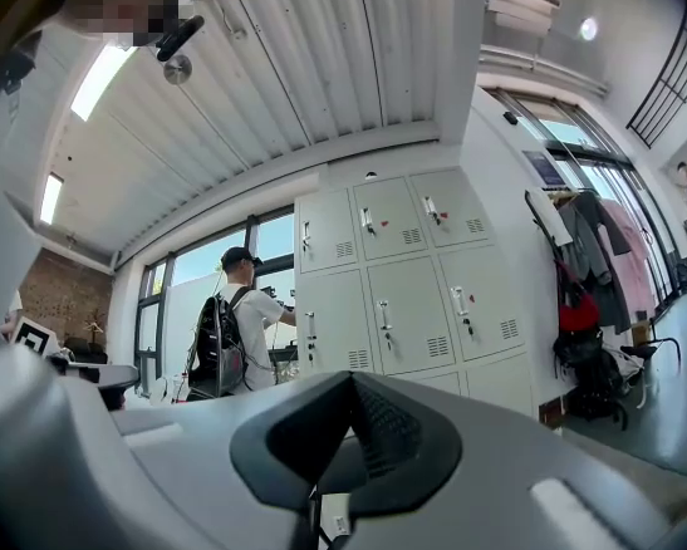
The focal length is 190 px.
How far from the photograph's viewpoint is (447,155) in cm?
139.2

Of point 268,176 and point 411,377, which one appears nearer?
point 411,377

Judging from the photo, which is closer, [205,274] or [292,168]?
[292,168]

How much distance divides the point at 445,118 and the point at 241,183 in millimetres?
2015

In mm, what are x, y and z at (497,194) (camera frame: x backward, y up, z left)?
(-1166, 652, -1212)

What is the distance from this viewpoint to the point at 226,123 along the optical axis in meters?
1.256

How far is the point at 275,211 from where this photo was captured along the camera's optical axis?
200.0 cm

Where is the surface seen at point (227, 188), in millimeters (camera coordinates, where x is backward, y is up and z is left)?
(-1778, 923, 1246)

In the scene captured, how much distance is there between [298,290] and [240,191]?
1651 mm

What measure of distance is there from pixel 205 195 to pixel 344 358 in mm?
2370

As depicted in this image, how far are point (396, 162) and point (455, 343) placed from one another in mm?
1535

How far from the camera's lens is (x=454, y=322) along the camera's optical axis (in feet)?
1.972

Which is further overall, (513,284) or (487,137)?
(487,137)

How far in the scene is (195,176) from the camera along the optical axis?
165.8cm

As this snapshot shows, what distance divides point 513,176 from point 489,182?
0.290 meters

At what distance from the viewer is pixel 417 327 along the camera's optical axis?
0.627m

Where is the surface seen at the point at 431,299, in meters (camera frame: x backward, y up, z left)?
(-0.646, -0.089, -0.321)

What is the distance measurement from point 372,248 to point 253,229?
5.534ft

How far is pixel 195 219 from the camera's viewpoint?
1936 millimetres

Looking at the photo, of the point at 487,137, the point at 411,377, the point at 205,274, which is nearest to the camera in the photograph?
the point at 411,377

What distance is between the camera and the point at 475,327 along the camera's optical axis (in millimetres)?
575

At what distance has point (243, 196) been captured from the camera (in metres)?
1.801

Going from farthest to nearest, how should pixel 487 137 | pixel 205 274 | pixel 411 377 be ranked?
pixel 205 274
pixel 487 137
pixel 411 377
